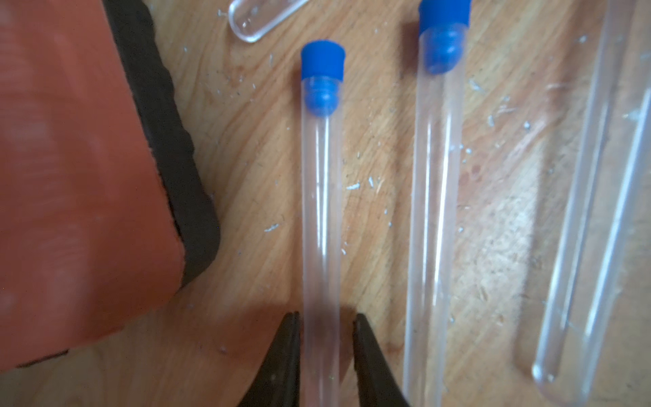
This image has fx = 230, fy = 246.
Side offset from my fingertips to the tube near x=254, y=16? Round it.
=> left: 3cm
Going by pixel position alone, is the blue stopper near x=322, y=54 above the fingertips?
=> yes
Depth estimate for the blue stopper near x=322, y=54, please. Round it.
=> 8cm
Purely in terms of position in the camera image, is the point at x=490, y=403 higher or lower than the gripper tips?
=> lower
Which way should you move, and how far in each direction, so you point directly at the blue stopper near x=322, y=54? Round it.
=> left: 0cm and up: 9cm
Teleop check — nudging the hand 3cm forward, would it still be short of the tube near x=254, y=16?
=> yes
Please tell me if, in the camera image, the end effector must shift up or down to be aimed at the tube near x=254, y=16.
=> up
